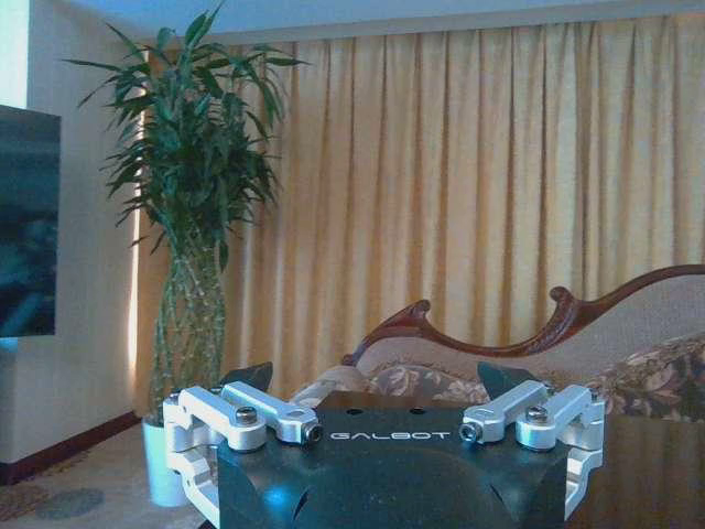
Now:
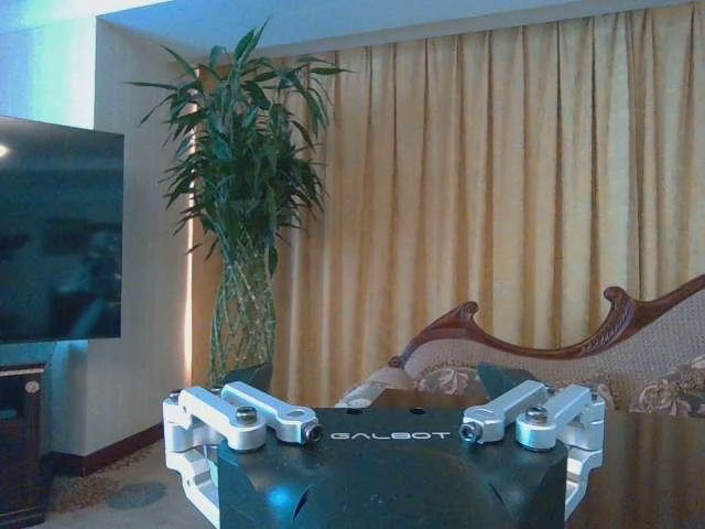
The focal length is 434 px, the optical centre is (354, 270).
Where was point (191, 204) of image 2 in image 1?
[137, 194]
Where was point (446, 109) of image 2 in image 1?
[403, 107]
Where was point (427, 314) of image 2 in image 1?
[381, 312]
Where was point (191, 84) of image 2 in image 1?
[137, 66]
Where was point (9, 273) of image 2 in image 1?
out of view
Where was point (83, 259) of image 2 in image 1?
[16, 250]
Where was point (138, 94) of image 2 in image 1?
[77, 73]
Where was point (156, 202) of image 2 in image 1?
[97, 190]
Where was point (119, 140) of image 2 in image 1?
[55, 122]
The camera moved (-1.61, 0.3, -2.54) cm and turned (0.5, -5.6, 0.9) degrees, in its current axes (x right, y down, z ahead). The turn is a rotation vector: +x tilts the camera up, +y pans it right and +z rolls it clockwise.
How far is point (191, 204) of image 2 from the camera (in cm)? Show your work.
Same point in image 1: (137, 194)
Lens distortion: small
Without the rotation = (137, 194) rotated by (-0.5, 5.6, -0.9) degrees = (187, 204)
Shift in x = 187 - 191 = -4 px, too small to triangulate
Depth by eye ~ 272.4 cm
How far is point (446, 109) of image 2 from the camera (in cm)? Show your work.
Same point in image 1: (403, 107)
Lens distortion: small
Without the rotation = (403, 107) rotated by (-0.5, 5.6, -0.9) degrees = (444, 108)
Shift in x = 444 - 446 = -2 px, too small to triangulate
Depth by eye ~ 241.0 cm
